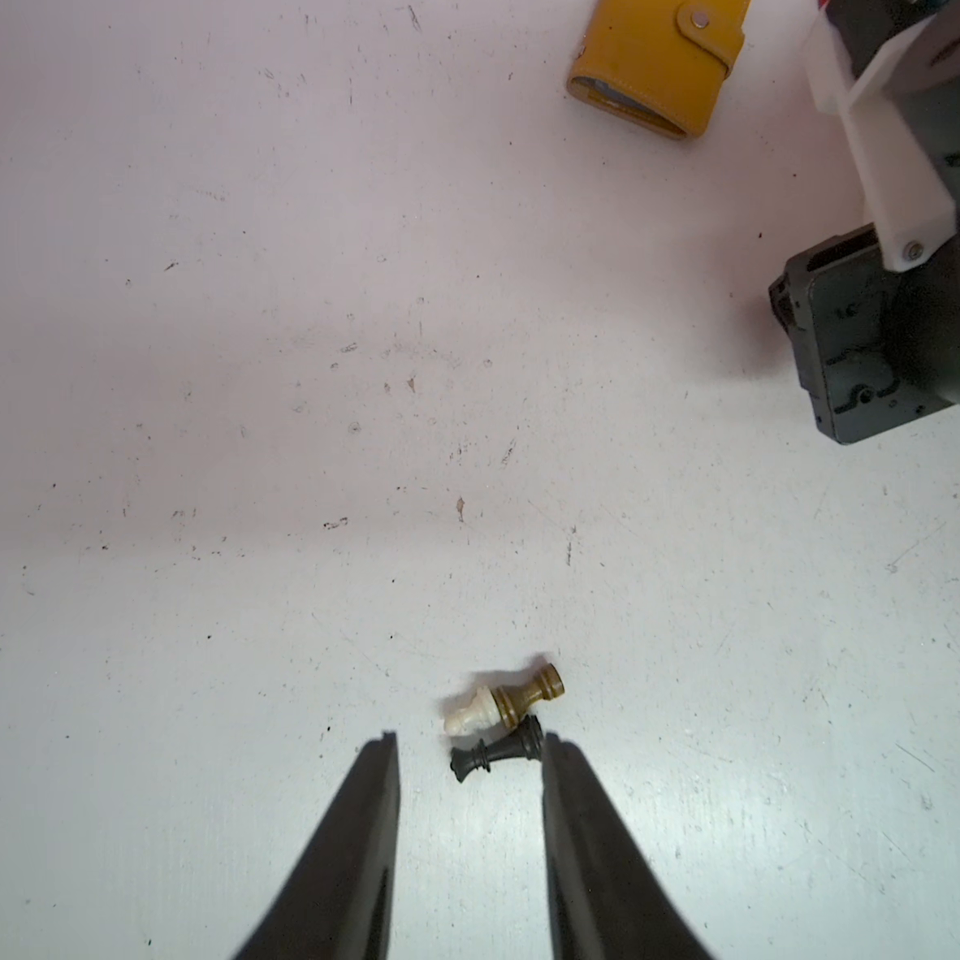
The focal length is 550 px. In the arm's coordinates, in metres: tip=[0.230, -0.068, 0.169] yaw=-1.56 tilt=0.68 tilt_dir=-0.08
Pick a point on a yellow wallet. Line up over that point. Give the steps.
Yellow wallet: pixel (666, 37)
Where the gripper would land: (440, 656)
Offset right in the picture: about 0.118 m
Offset up in the picture: about 0.299 m
Picture right, in the arm's axes = (cos(yaw), sin(yaw)) = (cos(-1.56), sin(-1.56)) = (0.011, -1.000)
Picture up, in the arm's axes = (-sin(yaw), cos(yaw)) = (1.000, 0.011)
Move = offset right * picture right + offset up * picture up = 0.118 * (0.011, -1.000) + 0.299 * (1.000, 0.011) = (0.300, -0.115) m
Goal = tip + move = (0.230, -0.068) + (0.300, -0.115) = (0.530, -0.183) m
Length of the move = sqrt(0.300^2 + (-0.115)^2) = 0.321 m
Lined up before moving (within 0.02 m)? 0.321 >= 0.02, so no
